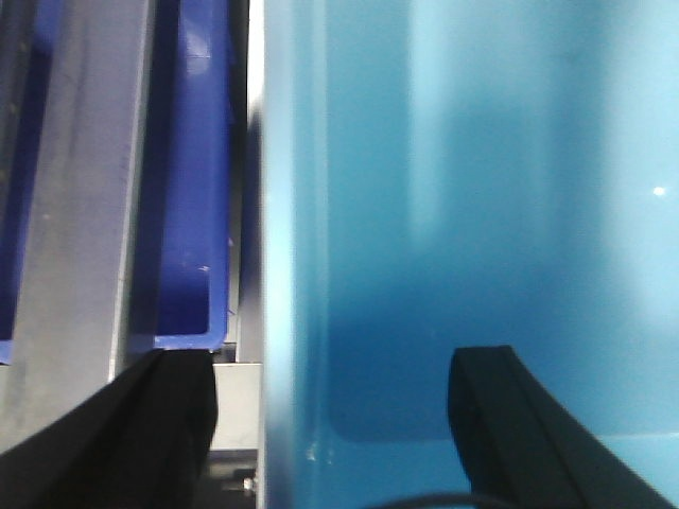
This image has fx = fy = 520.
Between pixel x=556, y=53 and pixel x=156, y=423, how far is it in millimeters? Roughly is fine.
189 millimeters
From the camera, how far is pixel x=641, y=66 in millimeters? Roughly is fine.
200 millimeters
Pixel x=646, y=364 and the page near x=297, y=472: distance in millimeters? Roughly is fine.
not in frame
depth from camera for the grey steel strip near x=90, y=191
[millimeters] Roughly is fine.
205 millimeters
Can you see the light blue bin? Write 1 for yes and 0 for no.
1
